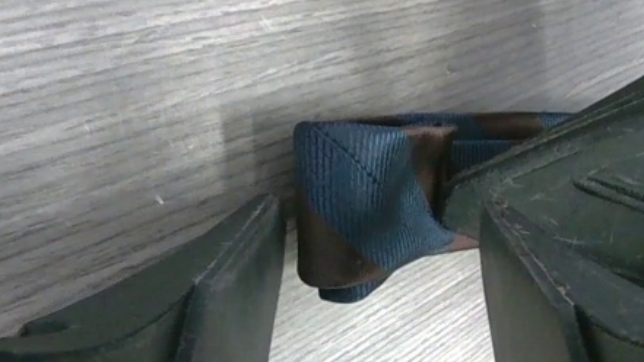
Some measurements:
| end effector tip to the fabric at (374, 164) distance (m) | 0.012 |
